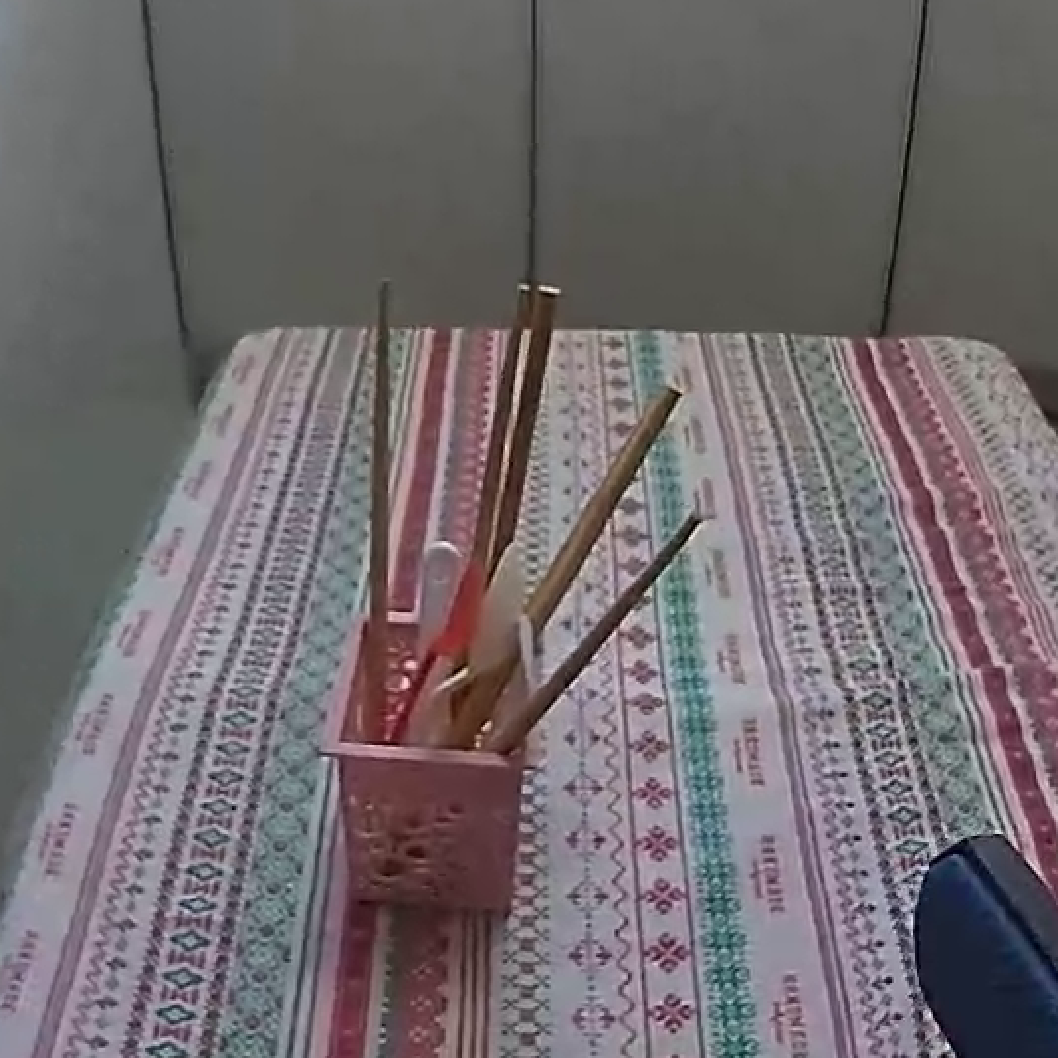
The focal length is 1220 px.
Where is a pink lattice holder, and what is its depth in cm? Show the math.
Location: (426, 821)
Endpoints: (331, 758), (522, 772)
Size in the image = √((522 - 331)² + (772 - 758)²) = 192 px
Actual size ≈ 7.0 cm
Distance = focal length · actual size / size in the image = 1220 · 7.0 / 192 = 44.5 cm
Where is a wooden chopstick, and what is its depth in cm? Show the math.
Location: (591, 526)
Endpoints: (531, 622), (672, 388)
Size in the image = √((672 - 531)² + (622 - 388)²) = 273 px
Actual size ≈ 10.4 cm
Distance = focal length · actual size / size in the image = 1220 · 10.4 / 273 = 46.5 cm
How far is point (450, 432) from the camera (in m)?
0.796
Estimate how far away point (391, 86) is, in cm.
120.8
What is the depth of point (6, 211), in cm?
89.3
